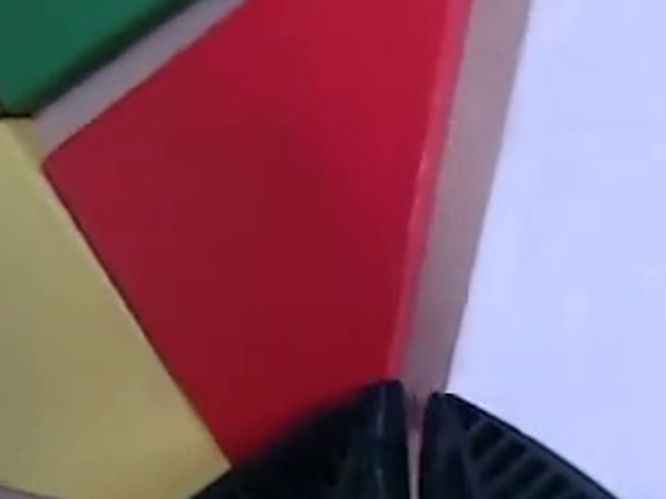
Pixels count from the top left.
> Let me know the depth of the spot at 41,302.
About 14.0 cm.
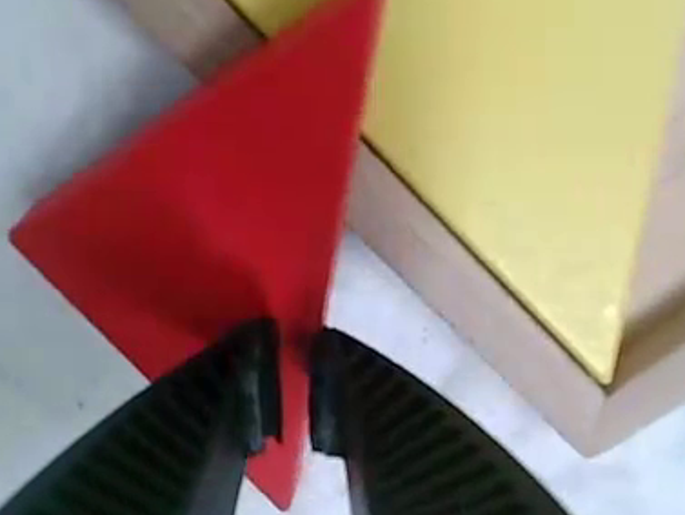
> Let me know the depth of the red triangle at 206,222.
About 12.6 cm.
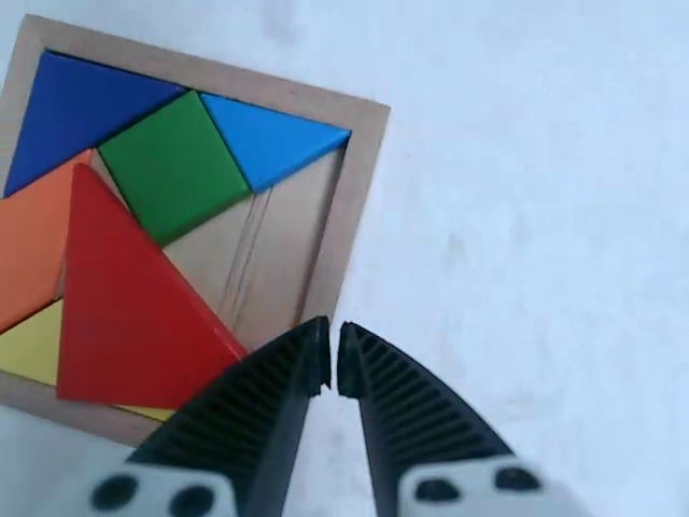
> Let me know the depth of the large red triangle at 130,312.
About 15.2 cm.
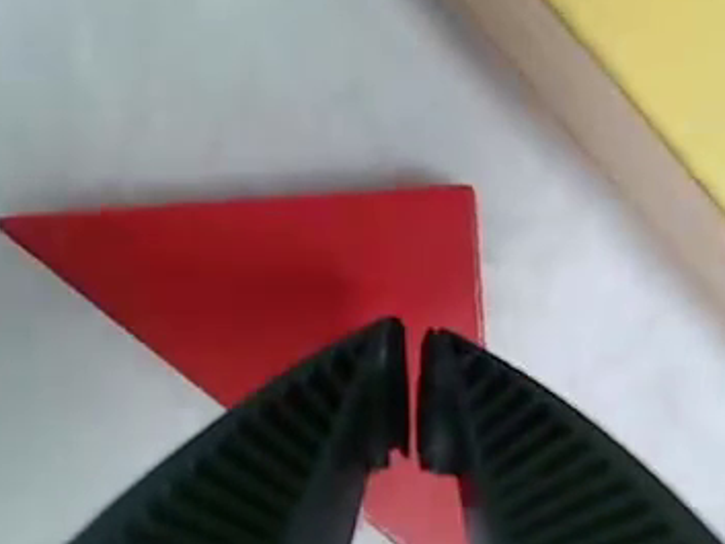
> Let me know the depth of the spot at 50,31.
About 13.9 cm.
